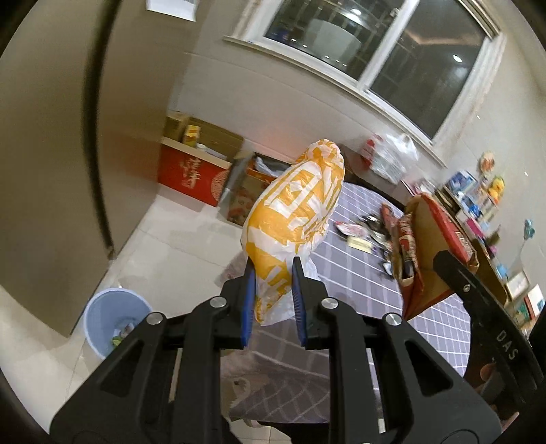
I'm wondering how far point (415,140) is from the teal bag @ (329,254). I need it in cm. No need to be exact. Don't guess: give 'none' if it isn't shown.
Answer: none
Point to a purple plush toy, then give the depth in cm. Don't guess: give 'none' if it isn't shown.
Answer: none
